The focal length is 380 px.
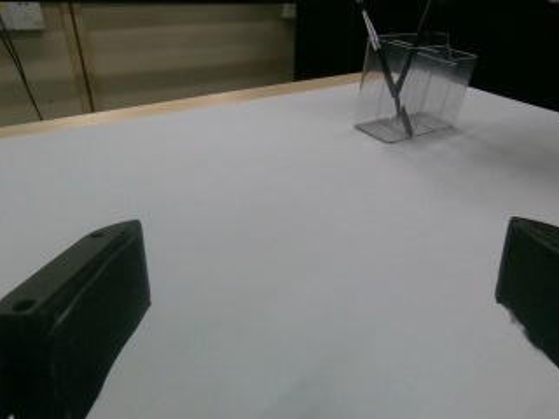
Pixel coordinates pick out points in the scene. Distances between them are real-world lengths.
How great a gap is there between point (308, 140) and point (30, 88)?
1.25m

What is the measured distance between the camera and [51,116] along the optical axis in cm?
133.9

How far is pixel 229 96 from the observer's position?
1.893 feet

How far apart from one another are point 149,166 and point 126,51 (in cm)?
128.1

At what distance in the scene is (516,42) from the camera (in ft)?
2.73

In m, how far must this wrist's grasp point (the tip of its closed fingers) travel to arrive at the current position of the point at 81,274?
0.07

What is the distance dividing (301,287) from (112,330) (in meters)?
0.16

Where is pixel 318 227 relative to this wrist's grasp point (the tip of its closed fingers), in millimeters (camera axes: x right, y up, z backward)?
(17, -6, -163)

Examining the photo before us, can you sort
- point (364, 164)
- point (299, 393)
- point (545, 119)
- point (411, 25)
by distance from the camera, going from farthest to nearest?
point (411, 25)
point (545, 119)
point (364, 164)
point (299, 393)

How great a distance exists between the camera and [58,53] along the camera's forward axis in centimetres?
126.6

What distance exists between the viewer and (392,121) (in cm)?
40.8

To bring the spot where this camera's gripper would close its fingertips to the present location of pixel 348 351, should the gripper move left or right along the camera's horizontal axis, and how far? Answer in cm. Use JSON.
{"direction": "right", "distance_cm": 2.3}

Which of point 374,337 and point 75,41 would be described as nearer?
point 374,337

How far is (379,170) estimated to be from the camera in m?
0.36

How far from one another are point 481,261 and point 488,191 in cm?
11.1

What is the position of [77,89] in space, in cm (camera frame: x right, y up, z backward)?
(-71.9, 42.7, -135.6)

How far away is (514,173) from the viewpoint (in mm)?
373

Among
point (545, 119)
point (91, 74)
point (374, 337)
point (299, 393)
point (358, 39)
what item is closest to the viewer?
point (299, 393)

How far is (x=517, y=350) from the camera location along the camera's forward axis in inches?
7.76

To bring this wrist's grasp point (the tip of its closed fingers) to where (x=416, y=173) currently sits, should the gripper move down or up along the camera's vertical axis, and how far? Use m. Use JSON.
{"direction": "up", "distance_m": 0.042}

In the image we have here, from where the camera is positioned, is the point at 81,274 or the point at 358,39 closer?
the point at 81,274

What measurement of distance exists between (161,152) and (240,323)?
215 millimetres

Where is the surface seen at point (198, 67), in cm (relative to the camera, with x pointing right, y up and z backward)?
(-34.3, 60.2, -160.7)

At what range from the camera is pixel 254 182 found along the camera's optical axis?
324 millimetres

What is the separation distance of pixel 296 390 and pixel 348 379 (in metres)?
0.03

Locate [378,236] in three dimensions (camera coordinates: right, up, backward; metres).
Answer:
(0.071, -0.020, -0.273)

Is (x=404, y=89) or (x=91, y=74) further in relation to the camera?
(x=91, y=74)
